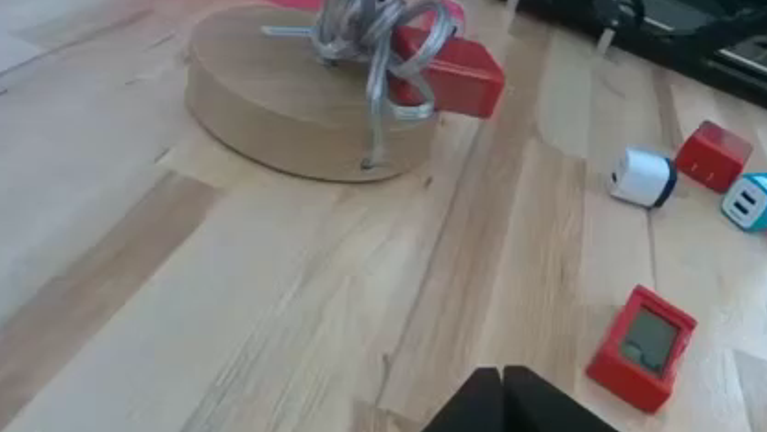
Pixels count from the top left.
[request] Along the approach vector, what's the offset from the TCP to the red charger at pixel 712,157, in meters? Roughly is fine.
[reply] 0.36 m.
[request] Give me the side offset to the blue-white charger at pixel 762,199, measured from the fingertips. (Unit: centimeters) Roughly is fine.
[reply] Right 20 cm.
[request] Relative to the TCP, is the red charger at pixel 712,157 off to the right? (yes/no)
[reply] Yes.
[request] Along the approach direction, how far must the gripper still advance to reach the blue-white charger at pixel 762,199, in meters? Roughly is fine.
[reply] 0.31 m.
